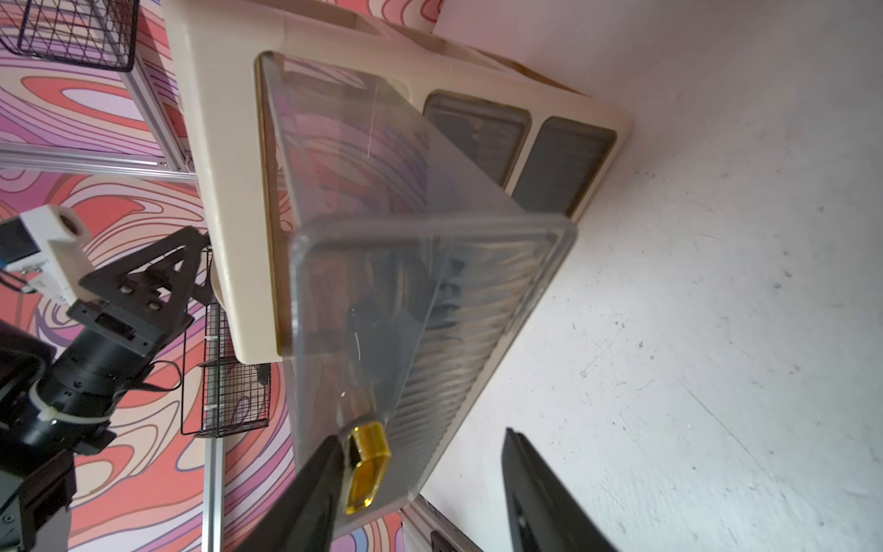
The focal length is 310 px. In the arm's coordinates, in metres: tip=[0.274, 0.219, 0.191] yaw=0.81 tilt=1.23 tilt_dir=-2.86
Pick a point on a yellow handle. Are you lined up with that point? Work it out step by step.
Yellow handle: at (365, 471)
Spot straight below the gripper: (749, 382)
Offset right in the image ≈ -0.009 m
Offset up in the image ≈ -0.007 m
Image right, in the arm's axes = (cos(yaw), sin(yaw)) = (cos(0.81), sin(0.81)) = (0.689, 0.724)
Image up, in the arm's axes = (-sin(yaw), cos(yaw)) = (-0.724, 0.689)
Move = offset right * image right + offset up * image up = -0.009 * (0.689, 0.724) + (-0.007) * (-0.724, 0.689) = (-0.001, -0.011) m
Target = tip + move = (0.274, 0.219) + (-0.001, -0.011) = (0.273, 0.208) m
Length of the move = sqrt((-0.001)^2 + (-0.011)^2) = 0.011 m
Lined up (within 0.02 m)? 0.011 < 0.02, so yes
